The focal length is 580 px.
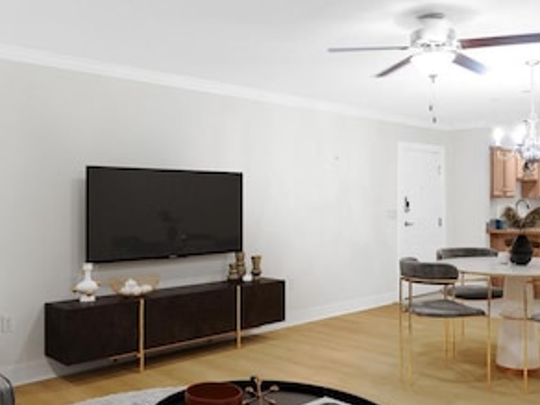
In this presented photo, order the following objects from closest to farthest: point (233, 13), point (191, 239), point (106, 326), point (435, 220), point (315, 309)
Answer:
1. point (233, 13)
2. point (106, 326)
3. point (191, 239)
4. point (315, 309)
5. point (435, 220)

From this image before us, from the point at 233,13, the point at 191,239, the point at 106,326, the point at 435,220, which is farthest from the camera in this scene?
the point at 435,220

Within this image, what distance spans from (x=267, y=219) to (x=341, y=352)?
1.59 metres

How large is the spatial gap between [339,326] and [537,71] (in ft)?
10.2

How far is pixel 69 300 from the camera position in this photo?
451 cm

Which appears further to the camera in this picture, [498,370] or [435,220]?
[435,220]

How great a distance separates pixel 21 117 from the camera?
169 inches

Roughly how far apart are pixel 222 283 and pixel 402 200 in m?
3.16

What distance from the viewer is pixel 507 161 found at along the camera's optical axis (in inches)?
372

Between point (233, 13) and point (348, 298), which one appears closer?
point (233, 13)

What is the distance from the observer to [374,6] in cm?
326

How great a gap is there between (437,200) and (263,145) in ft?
10.8

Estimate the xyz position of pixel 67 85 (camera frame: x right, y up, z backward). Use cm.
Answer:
(-154, 90, -452)

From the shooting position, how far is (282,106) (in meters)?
6.07

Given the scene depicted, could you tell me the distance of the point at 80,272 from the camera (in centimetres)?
463

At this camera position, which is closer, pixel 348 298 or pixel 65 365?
pixel 65 365

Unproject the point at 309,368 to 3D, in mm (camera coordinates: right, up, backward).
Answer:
(316, -1290, -4517)

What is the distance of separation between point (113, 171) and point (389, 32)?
7.67 feet

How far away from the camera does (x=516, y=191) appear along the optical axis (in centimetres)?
1002

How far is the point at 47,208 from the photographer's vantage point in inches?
175

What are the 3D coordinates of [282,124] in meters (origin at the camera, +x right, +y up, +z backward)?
(0.14, 0.81, -6.07)

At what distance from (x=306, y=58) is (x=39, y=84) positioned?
78.8 inches

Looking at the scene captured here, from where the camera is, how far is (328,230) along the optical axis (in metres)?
6.56
